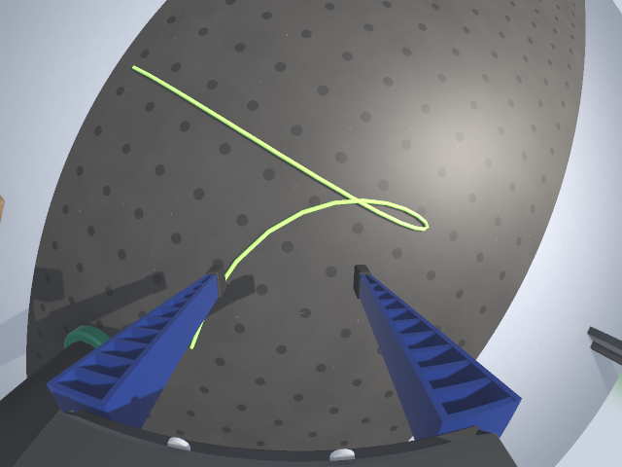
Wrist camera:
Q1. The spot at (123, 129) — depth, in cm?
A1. Roughly 22.6 cm.

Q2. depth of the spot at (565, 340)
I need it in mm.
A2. About 1297 mm from the camera.

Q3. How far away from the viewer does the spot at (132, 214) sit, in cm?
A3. Around 23.7 cm.

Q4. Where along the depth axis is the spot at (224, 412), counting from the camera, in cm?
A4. Approximately 27.0 cm.

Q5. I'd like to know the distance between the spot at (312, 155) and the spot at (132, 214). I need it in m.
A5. I get 0.184 m.

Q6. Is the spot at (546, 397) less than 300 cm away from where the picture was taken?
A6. yes

